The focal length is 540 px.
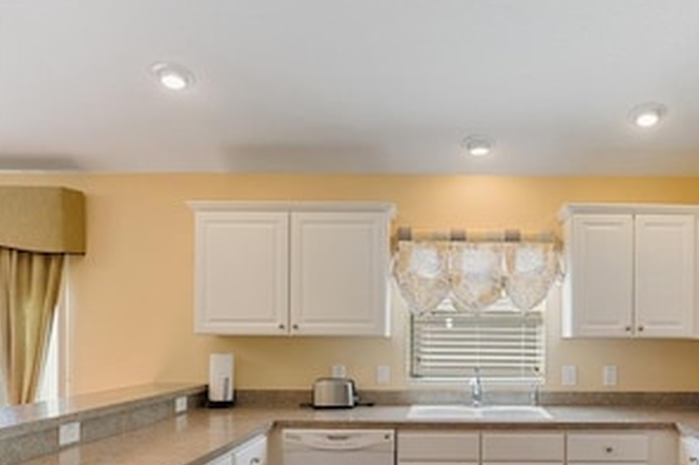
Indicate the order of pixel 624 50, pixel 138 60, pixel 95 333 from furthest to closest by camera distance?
1. pixel 95 333
2. pixel 138 60
3. pixel 624 50

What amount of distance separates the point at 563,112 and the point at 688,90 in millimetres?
658

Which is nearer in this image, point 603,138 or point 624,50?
point 624,50

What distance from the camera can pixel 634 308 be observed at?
9.75 feet

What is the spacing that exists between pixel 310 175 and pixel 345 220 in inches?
22.2

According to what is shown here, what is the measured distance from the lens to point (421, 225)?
3.62 metres

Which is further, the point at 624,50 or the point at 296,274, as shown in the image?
the point at 296,274

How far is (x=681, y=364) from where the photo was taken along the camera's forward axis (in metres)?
3.11

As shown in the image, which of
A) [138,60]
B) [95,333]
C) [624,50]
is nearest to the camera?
[624,50]

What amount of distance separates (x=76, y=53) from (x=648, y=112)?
2.93 meters

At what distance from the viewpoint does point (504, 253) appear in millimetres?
3375

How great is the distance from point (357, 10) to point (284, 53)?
48 centimetres

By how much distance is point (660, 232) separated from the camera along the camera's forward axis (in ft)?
9.89

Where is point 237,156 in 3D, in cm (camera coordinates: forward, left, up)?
(382, 64, 43)

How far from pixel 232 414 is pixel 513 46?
8.26ft

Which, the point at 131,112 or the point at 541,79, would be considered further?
the point at 131,112

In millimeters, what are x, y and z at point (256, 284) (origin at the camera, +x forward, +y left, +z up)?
(3455, 516, -346)

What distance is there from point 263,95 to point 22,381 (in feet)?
7.96

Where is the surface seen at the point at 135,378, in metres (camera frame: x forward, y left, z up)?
(3.85, 1.37, -1.02)

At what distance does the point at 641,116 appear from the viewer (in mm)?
2945

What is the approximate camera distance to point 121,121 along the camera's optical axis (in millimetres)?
3630

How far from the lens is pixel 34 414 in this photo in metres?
2.29

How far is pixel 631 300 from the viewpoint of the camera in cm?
298
